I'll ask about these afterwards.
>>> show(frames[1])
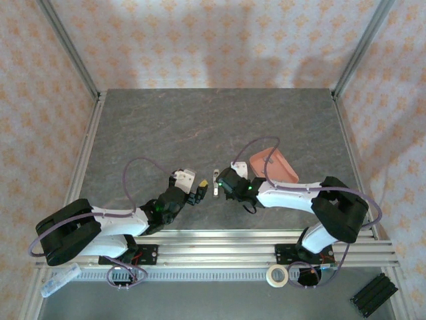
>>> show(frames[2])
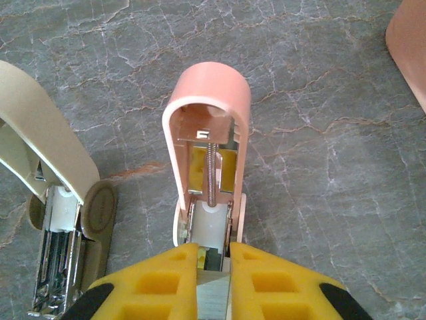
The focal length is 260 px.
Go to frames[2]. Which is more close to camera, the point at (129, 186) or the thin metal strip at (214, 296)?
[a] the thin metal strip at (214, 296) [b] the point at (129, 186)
[a] the thin metal strip at (214, 296)
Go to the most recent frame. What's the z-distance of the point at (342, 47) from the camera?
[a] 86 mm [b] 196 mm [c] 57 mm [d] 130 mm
[d] 130 mm
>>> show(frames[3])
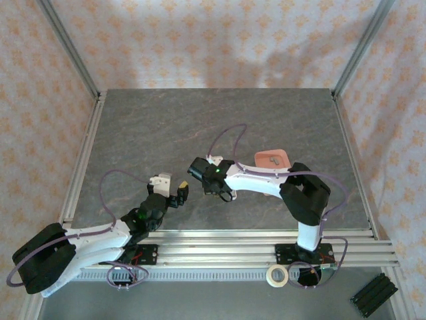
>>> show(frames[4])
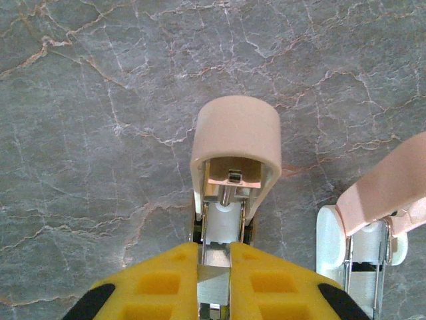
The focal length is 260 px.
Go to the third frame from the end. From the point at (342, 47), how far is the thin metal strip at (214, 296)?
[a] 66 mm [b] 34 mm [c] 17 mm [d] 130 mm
[d] 130 mm
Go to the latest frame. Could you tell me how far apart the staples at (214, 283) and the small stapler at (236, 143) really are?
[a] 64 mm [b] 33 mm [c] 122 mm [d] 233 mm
[a] 64 mm
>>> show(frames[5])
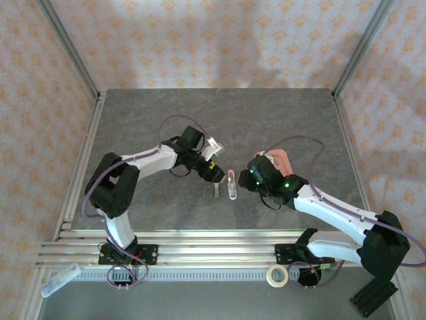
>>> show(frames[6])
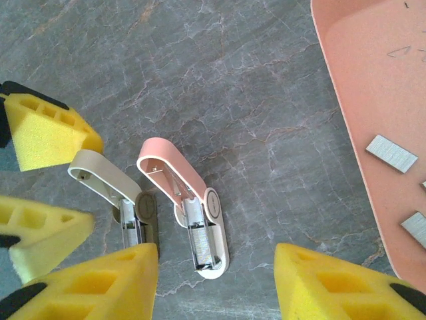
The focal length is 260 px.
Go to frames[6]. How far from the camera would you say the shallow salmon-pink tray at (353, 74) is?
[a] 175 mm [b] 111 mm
[a] 175 mm
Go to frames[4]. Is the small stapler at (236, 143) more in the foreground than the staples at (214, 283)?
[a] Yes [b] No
[a] Yes
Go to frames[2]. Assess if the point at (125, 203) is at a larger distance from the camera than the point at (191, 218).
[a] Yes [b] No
[a] Yes
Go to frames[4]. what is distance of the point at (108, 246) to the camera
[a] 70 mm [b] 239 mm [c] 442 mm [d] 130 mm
[d] 130 mm
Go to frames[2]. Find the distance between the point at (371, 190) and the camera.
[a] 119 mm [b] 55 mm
[a] 119 mm
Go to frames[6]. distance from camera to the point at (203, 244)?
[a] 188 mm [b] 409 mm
[a] 188 mm
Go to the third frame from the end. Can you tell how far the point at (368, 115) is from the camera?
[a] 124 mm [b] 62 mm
[a] 124 mm
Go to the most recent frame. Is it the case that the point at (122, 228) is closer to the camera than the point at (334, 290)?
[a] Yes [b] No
[b] No
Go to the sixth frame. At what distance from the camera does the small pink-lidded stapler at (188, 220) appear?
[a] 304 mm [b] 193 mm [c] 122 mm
[b] 193 mm
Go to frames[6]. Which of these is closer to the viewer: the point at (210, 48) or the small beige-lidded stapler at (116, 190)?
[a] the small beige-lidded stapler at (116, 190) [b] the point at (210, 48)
[a] the small beige-lidded stapler at (116, 190)
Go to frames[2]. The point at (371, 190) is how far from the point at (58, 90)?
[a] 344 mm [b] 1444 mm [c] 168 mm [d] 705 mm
[c] 168 mm
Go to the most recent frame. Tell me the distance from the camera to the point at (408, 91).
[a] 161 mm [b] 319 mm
[a] 161 mm
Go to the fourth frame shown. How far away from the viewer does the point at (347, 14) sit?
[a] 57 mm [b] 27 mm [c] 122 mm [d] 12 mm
[c] 122 mm
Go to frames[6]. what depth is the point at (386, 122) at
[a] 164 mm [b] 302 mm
[a] 164 mm
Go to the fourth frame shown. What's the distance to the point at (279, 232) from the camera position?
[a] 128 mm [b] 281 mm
[a] 128 mm
